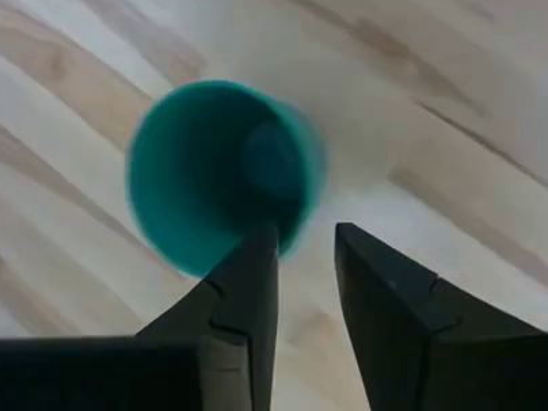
the green cup left/right from fingers (cm): left by 3.9
the green cup offset from fingertips along pointing direction (cm): 14.7
